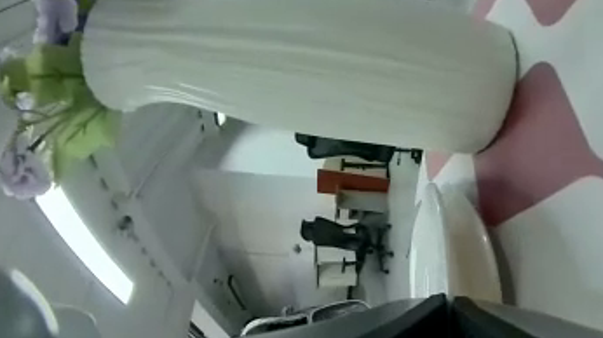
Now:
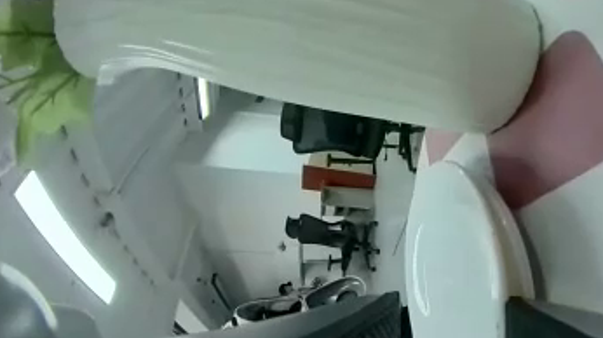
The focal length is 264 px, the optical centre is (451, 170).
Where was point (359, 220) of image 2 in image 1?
[373, 223]
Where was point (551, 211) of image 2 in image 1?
[521, 230]
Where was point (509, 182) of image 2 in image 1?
[488, 201]
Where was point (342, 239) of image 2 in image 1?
[356, 242]
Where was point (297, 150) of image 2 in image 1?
[311, 155]
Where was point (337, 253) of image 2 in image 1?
[351, 256]
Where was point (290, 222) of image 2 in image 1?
[305, 224]
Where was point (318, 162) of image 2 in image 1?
[332, 167]
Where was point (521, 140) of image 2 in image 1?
[499, 162]
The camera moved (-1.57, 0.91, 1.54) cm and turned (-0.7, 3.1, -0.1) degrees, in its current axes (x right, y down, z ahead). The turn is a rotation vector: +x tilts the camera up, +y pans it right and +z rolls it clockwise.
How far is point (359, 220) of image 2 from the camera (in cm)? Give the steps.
Same point in image 1: (373, 223)
Lens distortion: small
Without the rotation = (373, 223) rotated by (0.7, -3.1, 0.1) degrees = (357, 220)
Disparity in x = 357 − 359 = -2 px, too small to triangulate
Depth ≈ 342.8 cm
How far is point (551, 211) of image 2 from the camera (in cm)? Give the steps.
Same point in image 1: (521, 230)
Lens distortion: small
Without the rotation = (521, 230) rotated by (0.7, -3.1, 0.1) degrees = (506, 226)
Disparity in x = 506 − 551 = -45 px
Pixels from centre = 506 − 451 = 55 px
Depth = (focal length × move right − pixels from centre × move ahead) / disparity = (264 × (-1.57) − 55 × 1.54) / (-45) = (-414.48 − 84.7) / (-45) = -499.18 / (-45) = 11.1 cm
